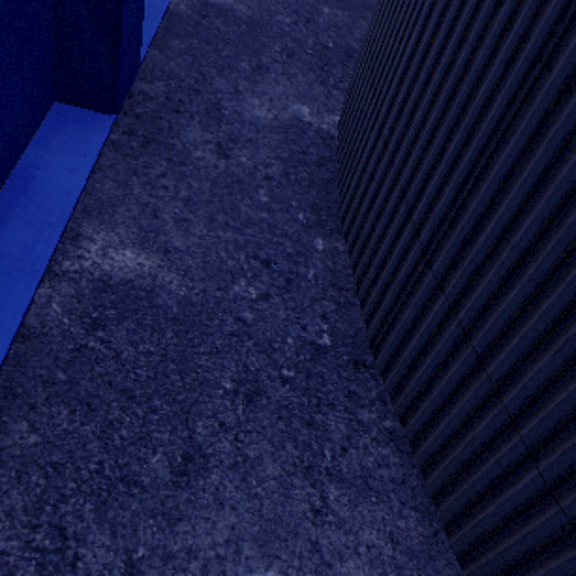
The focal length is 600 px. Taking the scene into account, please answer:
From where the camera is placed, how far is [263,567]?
3147mm

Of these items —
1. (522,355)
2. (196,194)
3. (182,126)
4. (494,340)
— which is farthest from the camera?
(182,126)

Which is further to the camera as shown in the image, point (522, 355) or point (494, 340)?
point (494, 340)

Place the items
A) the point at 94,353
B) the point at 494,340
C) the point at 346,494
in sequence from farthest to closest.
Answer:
the point at 94,353 → the point at 346,494 → the point at 494,340

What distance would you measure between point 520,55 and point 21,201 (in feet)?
11.2

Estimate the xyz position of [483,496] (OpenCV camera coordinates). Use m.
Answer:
(1.06, 1.13, 3.18)

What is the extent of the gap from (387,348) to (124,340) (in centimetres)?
174

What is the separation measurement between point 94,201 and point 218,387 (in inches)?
72.3

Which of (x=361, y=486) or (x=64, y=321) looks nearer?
(x=361, y=486)

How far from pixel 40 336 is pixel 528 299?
283 cm

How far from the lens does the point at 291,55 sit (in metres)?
7.06

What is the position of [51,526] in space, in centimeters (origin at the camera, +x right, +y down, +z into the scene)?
(-117, 119, 305)

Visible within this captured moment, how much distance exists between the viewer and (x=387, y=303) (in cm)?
412

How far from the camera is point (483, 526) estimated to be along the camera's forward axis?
125 inches

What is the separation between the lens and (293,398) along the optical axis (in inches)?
153

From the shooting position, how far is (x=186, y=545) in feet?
10.3

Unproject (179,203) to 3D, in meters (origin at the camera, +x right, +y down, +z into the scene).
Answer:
(-0.86, -0.67, 4.87)

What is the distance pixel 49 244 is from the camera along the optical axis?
4200 mm

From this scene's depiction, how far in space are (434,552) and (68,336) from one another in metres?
2.56

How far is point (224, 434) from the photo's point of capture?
142 inches

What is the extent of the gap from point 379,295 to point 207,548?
79.9 inches

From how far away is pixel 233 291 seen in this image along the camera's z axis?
173 inches
